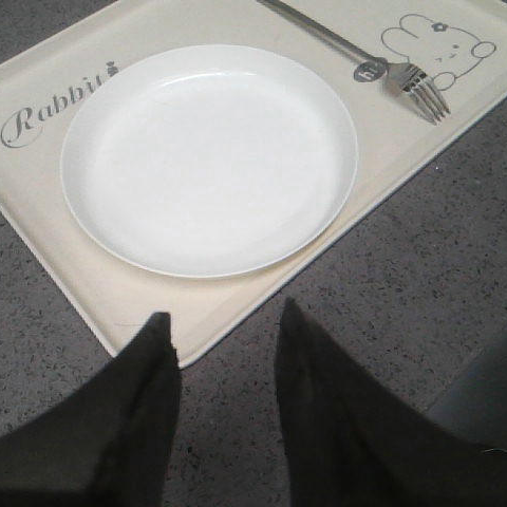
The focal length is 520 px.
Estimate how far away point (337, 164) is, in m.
0.325
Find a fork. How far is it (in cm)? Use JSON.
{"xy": [406, 78], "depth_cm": 34.9}
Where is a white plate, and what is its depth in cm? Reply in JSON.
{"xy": [208, 163], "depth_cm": 33.9}
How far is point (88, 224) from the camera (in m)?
0.306
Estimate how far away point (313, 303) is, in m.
0.288
